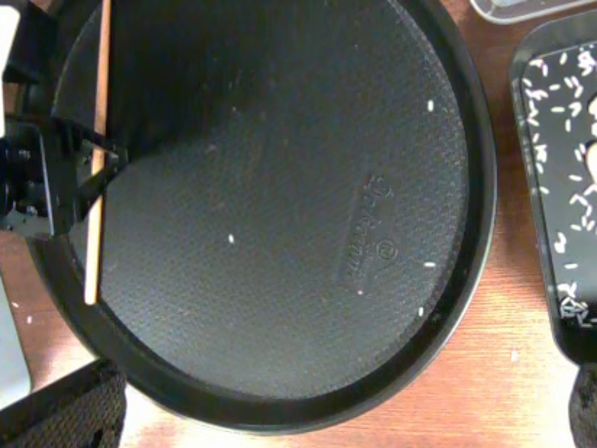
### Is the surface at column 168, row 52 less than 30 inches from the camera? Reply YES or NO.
YES

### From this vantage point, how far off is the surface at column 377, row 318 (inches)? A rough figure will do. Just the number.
12

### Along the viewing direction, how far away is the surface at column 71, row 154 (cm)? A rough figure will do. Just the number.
30

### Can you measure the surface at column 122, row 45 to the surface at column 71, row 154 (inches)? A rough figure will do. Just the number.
4

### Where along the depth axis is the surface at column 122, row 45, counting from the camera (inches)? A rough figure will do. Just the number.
14

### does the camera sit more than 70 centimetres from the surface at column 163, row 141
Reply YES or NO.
NO

